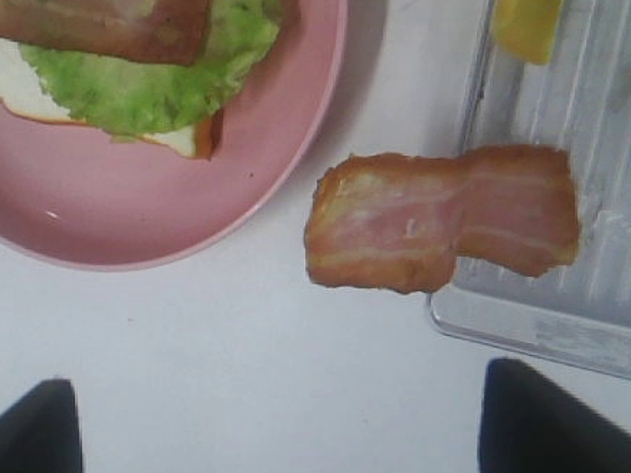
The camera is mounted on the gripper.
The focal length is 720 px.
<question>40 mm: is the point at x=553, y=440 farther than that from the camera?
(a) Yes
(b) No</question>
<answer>(a) Yes</answer>
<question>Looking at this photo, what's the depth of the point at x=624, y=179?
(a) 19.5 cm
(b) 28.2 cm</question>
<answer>(b) 28.2 cm</answer>
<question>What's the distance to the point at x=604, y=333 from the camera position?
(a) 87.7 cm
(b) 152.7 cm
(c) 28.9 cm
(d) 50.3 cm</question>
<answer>(c) 28.9 cm</answer>
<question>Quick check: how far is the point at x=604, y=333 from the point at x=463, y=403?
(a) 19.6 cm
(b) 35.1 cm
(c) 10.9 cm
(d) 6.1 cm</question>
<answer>(d) 6.1 cm</answer>
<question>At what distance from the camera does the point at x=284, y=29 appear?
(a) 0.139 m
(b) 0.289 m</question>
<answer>(b) 0.289 m</answer>
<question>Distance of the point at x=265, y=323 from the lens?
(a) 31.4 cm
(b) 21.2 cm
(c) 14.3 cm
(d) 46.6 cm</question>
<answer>(a) 31.4 cm</answer>
